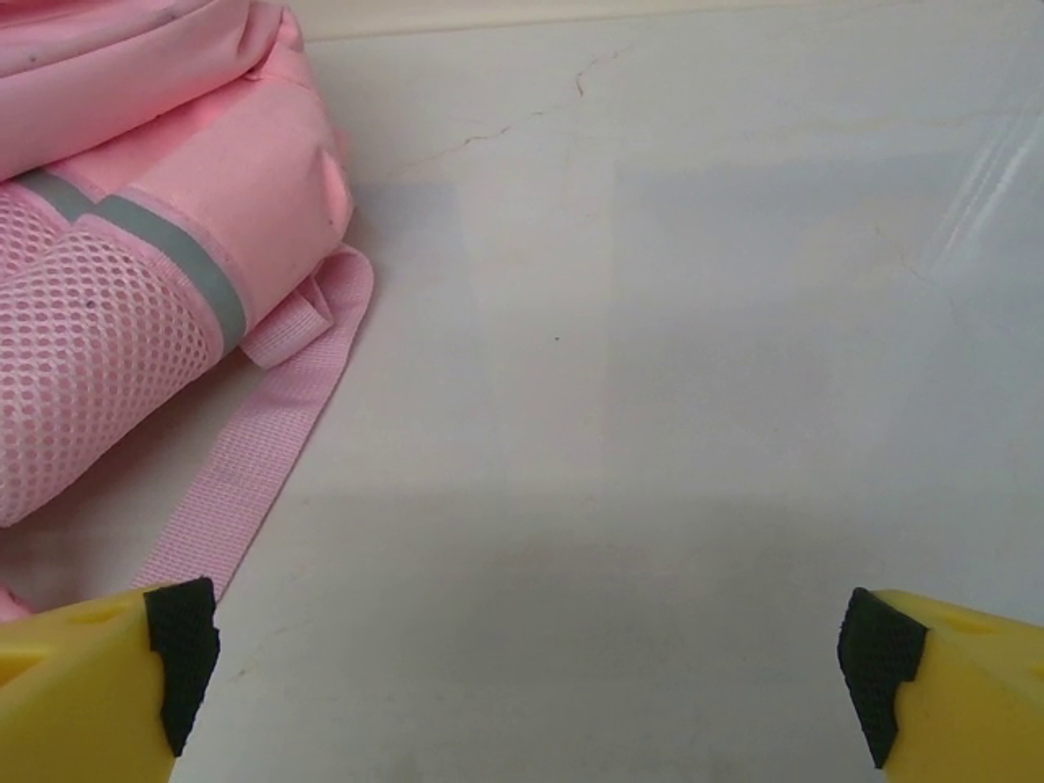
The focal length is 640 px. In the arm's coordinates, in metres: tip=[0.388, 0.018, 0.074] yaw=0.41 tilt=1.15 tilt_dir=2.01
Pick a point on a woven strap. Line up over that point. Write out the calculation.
Woven strap: at (261, 441)
Where the gripper would land: (544, 718)
Gap right in the picture ≈ -0.085 m
Gap up in the picture ≈ 0.076 m
Picture right, in the arm's axes = (cos(yaw), sin(yaw)) = (cos(0.41), sin(0.41)) = (0.917, 0.399)
Picture up, in the arm's axes = (-sin(yaw), cos(yaw)) = (-0.399, 0.917)
Move = gap right × picture right + gap up × picture up = -0.085 × (0.917, 0.399) + 0.076 × (-0.399, 0.917) = (-0.108, 0.036) m
Goal = tip + move = (0.388, 0.018) + (-0.108, 0.036) = (0.280, 0.054) m
Length of the move = √((-0.108)² + 0.036²) = 0.114 m
Lined up before the move (within 0.02 m)? 0.114 ≥ 0.02, so no
